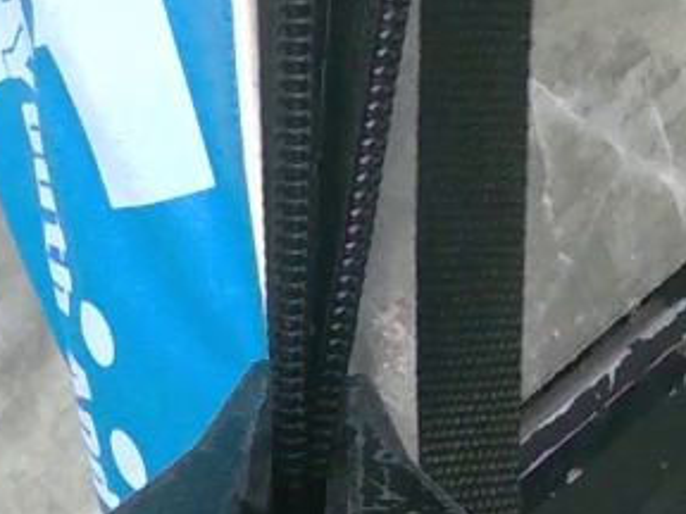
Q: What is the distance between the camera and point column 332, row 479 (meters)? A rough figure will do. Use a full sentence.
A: Measured from the camera, point column 332, row 479 is 0.10 meters away.
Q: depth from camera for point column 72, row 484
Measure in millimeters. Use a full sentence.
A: In this image, the depth of point column 72, row 484 is roughly 278 millimeters.
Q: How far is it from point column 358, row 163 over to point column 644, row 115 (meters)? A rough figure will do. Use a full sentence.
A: Point column 358, row 163 and point column 644, row 115 sit about 0.18 meters from each other.
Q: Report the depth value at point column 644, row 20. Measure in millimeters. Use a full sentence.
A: The estimated depth of point column 644, row 20 from the camera is 264 millimeters.
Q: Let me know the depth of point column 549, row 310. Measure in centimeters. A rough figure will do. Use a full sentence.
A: From the lens, point column 549, row 310 is about 28 centimeters away.
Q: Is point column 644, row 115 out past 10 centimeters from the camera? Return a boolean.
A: true
